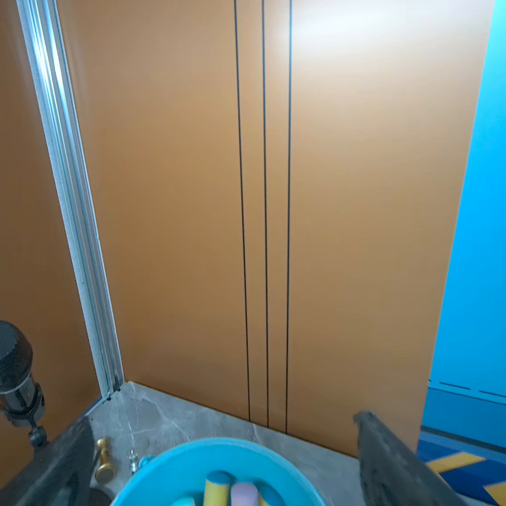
Q: Quick one: gripper-relative move to the bucket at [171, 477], all three components?
A: You'd move 59 mm to the left, 241 mm down and 123 mm forward.
